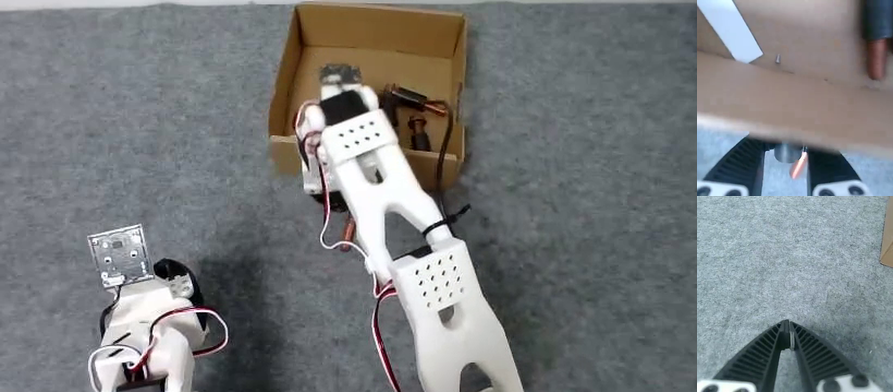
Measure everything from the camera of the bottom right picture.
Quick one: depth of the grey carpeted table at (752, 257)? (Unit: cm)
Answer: ~22.2cm
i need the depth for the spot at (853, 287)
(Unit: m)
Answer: ~0.209m
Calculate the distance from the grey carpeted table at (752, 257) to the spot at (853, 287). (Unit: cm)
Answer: ~12.4cm
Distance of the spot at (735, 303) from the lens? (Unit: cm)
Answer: ~19.4cm
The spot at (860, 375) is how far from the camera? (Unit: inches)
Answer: ~3.0in
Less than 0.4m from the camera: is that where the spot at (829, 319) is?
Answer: yes
